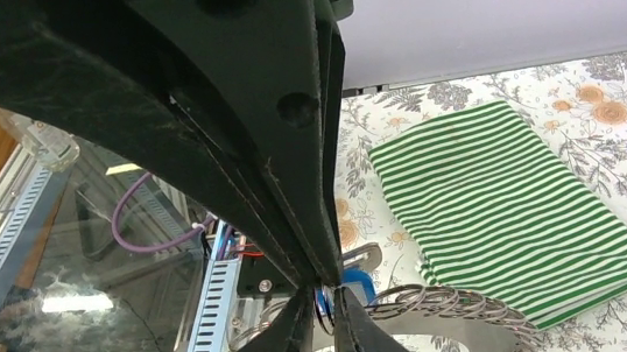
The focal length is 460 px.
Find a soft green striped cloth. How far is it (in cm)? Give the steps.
Position in the image: (505, 226)
Edge pixels: (408, 132), (582, 309)
Apparent span = sqrt((582 - 408)^2 + (309 - 132)^2) = 248 px
Actual span ≈ 27.3 cm
Distance = focal length * actual span / apparent span = 460 * 27.3 / 248 = 50.6 cm
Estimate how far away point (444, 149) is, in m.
0.543
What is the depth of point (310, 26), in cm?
6.8
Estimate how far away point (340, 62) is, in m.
0.139
